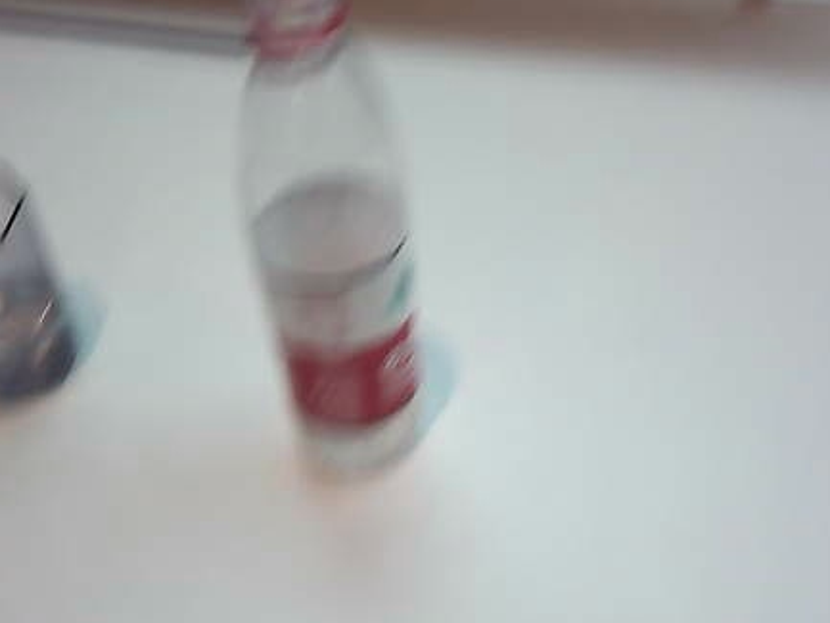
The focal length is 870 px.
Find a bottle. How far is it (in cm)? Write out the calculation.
Pixel: (321, 163)
Endpoints: (249, 224), (400, 188)
Size in the image = √((400 − 249)² + (224 − 188)²) = 155 px
Real size ≈ 5.8 cm
Depth = focal length × real size ÷ size in the image = 870 × 5.8 ÷ 155 = 32.6 cm
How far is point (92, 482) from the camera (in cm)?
44.5
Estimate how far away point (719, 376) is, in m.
0.44
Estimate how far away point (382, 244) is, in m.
0.33
